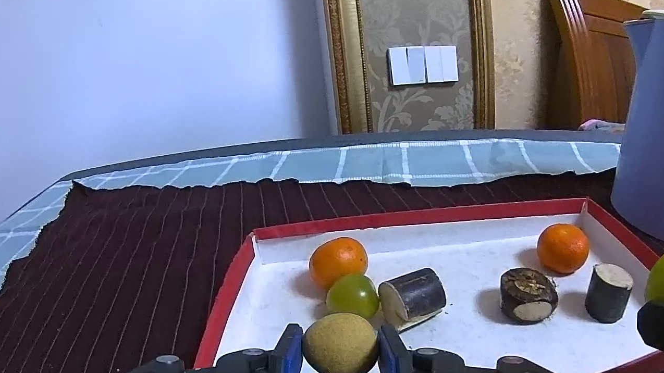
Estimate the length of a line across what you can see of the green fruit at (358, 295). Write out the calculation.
Real span ≈ 3.3 cm
Opposite edges: (329, 290), (378, 299)
Span in pixels = sqrt((378 - 329)^2 + (299 - 290)^2) = 50 px
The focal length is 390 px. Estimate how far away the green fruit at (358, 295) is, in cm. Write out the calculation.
Depth = focal length * real span / span in pixels = 390 * 3.3 / 50 = 25.7 cm
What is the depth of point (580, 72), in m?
0.838
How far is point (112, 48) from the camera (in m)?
0.756
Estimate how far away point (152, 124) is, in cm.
86.9
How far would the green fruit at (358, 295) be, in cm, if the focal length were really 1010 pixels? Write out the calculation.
Depth = focal length * real span / span in pixels = 1010 * 3.3 / 50 = 66.7 cm
